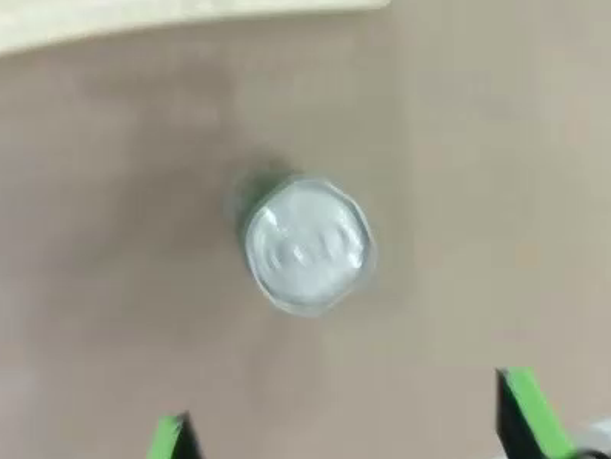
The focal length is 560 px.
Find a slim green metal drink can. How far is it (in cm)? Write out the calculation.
Pixel: (308, 244)
Edges: (250, 269), (358, 204)
Apparent size = sqrt((358 - 250)^2 + (269 - 204)^2) = 126 px
Physical size ≈ 5.0 cm
Depth = focal length * physical size / apparent size = 560 * 5.0 / 126 = 22.2 cm
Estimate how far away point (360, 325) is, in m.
0.38
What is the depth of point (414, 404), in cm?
39.7
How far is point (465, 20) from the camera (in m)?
0.36
